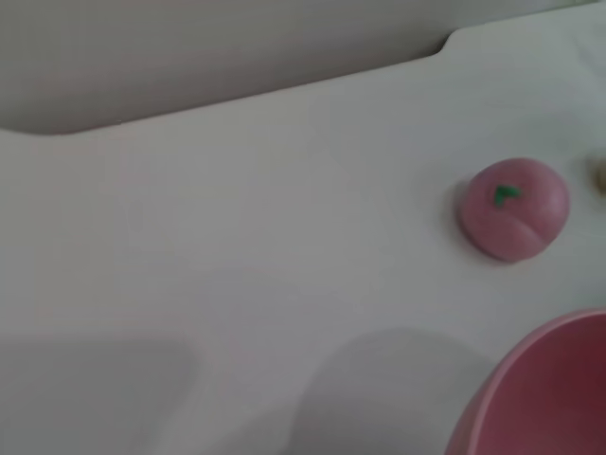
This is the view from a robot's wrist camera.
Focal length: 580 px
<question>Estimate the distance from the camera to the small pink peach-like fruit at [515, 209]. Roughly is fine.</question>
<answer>347 mm.</answer>
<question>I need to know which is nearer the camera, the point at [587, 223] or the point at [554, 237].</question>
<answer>The point at [554, 237].</answer>
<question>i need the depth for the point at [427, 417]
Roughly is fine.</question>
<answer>295 mm.</answer>
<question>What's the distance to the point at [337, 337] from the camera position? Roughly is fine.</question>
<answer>307 mm.</answer>
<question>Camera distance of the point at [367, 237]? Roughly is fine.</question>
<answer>352 mm.</answer>
